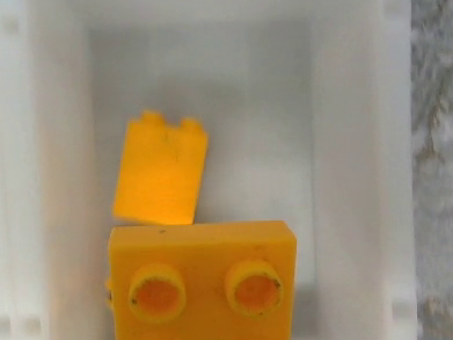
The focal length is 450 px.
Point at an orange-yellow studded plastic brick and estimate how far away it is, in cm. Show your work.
Location: (162, 164)
Edge pixels: (121, 162), (200, 176)
Apparent span = sqrt((200 - 121)^2 + (176 - 162)^2) = 80 px
Real span ≈ 3.2 cm
Depth = focal length * real span / apparent span = 450 * 3.2 / 80 = 18.0 cm
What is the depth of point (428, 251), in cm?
21.0
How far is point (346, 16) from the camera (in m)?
0.149
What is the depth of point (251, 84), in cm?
20.4
